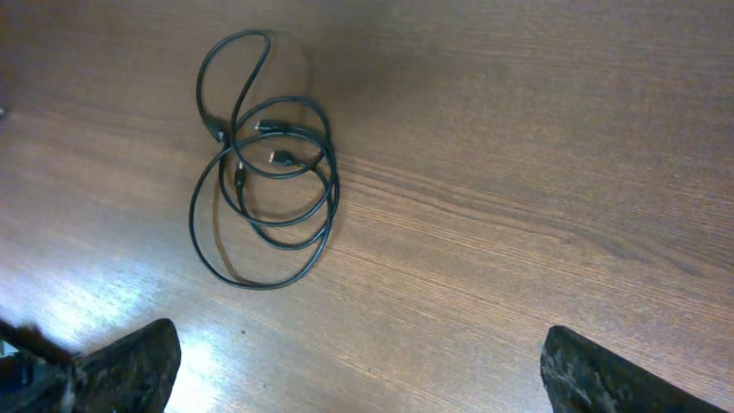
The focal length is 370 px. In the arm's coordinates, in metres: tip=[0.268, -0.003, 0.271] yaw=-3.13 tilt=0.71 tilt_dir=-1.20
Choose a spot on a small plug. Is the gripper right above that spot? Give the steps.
Small plug: pixel (281, 156)
Where the gripper would land: (449, 306)
Offset right in the image ≈ -0.190 m
Offset up in the image ≈ 0.171 m
Image right, in the arm's axes = (cos(yaw), sin(yaw)) = (cos(-3.13), sin(-3.13)) = (-1.000, -0.012)
Image up, in the arm's axes = (-sin(yaw), cos(yaw)) = (0.012, -1.000)
Move = offset right * image right + offset up * image up = -0.190 * (-1.000, -0.012) + 0.171 * (0.012, -1.000) = (0.192, -0.169) m
Target = tip + move = (0.268, -0.003) + (0.192, -0.169) = (0.460, -0.172) m
Length of the move = sqrt(0.192^2 + (-0.169)^2) = 0.256 m
Lined up (within 0.02 m)? 0.256 >= 0.02, so no
